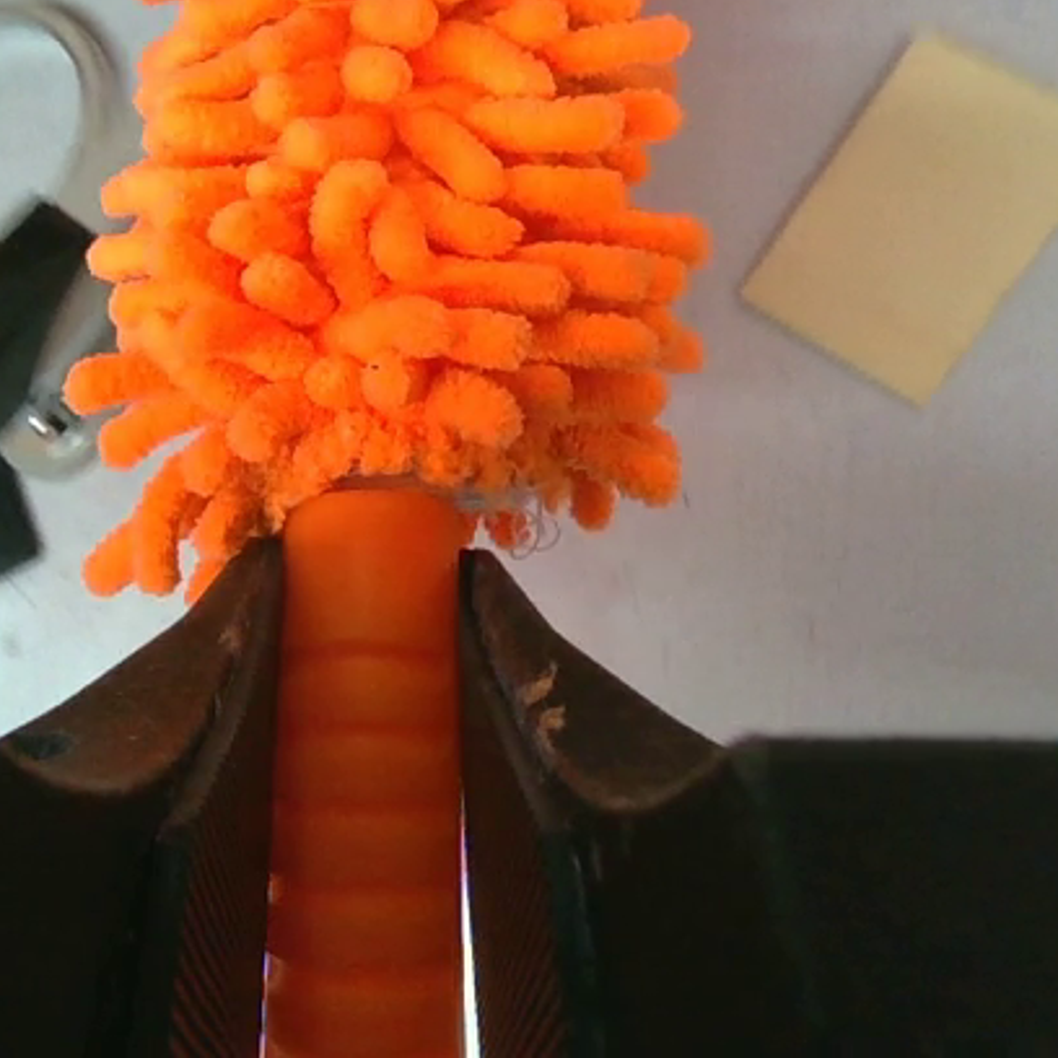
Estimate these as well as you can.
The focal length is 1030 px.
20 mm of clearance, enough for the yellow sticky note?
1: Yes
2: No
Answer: 2
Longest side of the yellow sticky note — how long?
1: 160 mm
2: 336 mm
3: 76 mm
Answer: 3
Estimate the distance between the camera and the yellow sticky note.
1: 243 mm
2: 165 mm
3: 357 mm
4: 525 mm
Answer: 1
